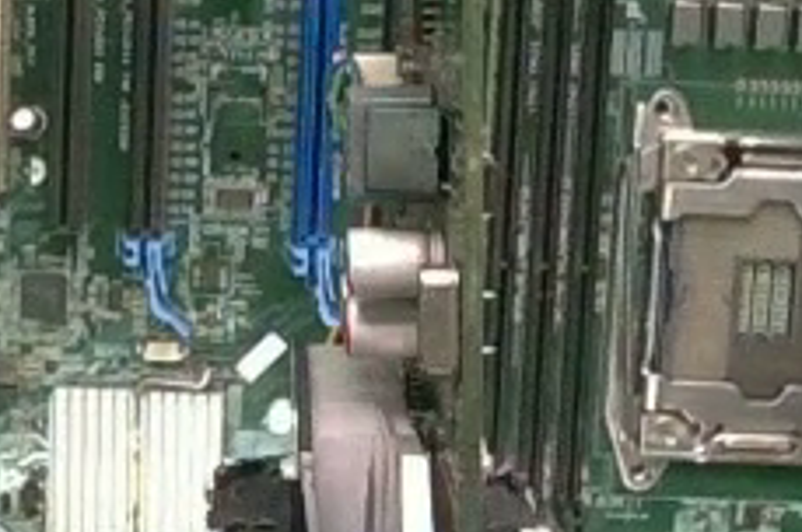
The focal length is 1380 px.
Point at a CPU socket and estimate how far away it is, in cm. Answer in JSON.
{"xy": [761, 302], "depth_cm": 34.6}
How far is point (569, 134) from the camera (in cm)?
34.3
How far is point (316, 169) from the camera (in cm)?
34.1
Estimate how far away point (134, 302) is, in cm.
34.8
